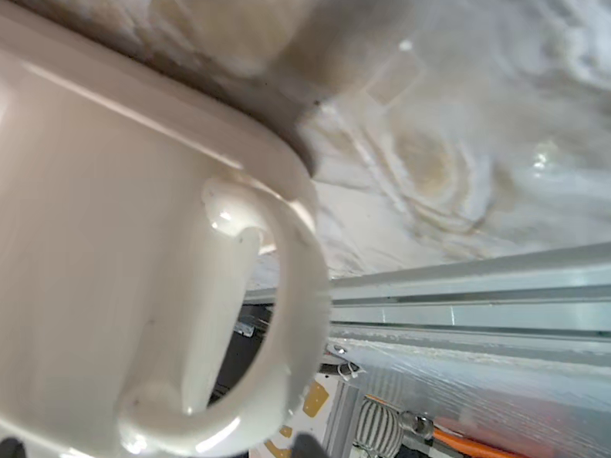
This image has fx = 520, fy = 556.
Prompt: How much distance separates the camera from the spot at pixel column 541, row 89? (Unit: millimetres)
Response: 89 millimetres

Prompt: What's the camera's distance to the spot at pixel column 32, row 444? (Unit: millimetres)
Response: 99 millimetres

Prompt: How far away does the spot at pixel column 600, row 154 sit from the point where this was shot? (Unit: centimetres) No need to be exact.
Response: 10 centimetres

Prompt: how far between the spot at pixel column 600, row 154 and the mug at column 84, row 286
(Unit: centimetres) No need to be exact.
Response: 10 centimetres

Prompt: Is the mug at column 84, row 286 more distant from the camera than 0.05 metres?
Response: yes

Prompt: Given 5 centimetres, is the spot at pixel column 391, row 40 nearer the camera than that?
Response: no

